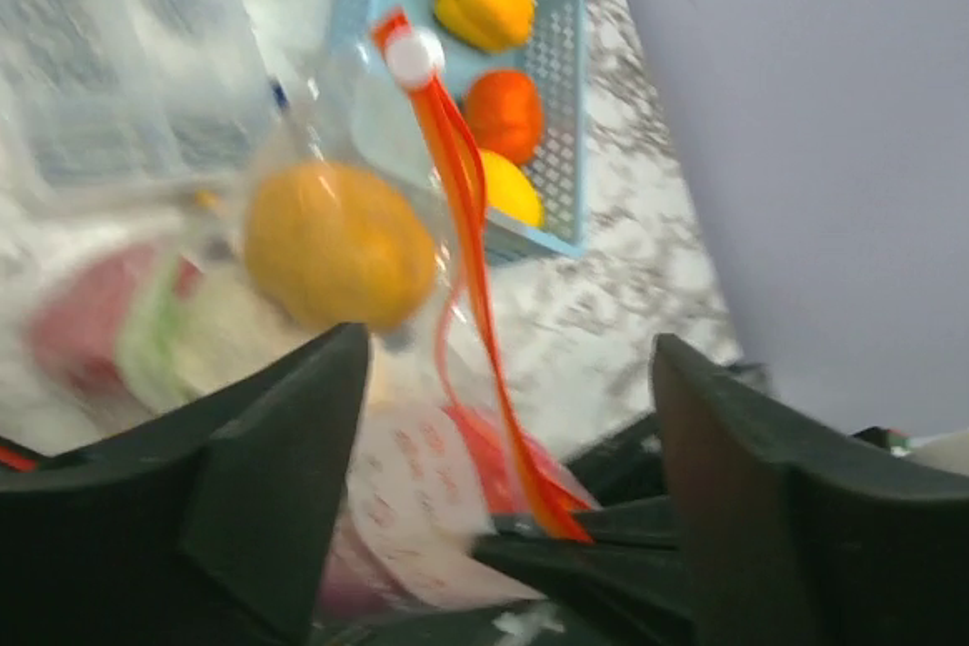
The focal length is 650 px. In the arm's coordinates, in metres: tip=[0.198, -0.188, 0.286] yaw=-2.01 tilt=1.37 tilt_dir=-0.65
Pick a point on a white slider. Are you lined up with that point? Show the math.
White slider: at (410, 59)
Where the gripper would land, going straight down: (129, 456)
Offset right in the image ≈ -0.023 m (measured parallel to the ground, though from here the point appears right of the landing spot)
Offset up in the image ≈ 0.078 m
Image right, in the arm's axes = (cos(yaw), sin(yaw)) = (cos(-2.01), sin(-2.01)) = (-0.425, -0.905)
Image up, in the arm's axes = (-sin(yaw), cos(yaw)) = (0.905, -0.425)
Move = offset right · image right + offset up · image up = -0.023 · (-0.425, -0.905) + 0.078 · (0.905, -0.425) = (0.080, -0.012) m
Target = tip + move = (0.198, -0.188) + (0.080, -0.012) = (0.278, -0.200) m
Length of the move = √(0.080² + (-0.012)²) = 0.081 m
Lined up (within 0.02 m)? 0.081 ≥ 0.02, so no
